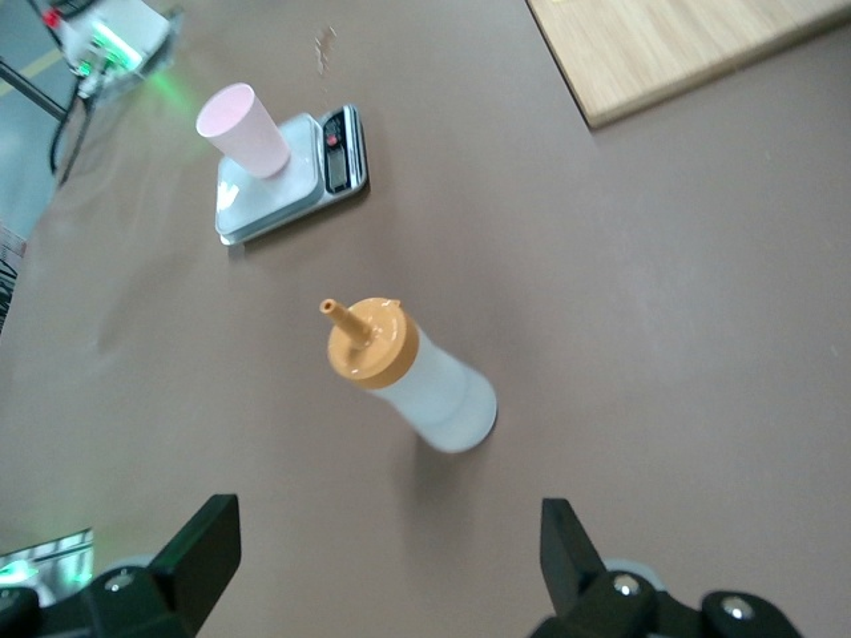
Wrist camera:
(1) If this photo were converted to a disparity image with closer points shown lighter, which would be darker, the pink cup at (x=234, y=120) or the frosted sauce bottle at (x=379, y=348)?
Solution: the pink cup
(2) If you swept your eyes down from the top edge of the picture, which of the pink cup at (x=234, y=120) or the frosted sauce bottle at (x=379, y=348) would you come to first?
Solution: the pink cup
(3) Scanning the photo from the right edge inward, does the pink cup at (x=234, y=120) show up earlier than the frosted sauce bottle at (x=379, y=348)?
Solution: no
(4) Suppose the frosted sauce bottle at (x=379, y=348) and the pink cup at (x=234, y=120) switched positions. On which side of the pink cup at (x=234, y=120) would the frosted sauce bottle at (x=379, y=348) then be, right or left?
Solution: left
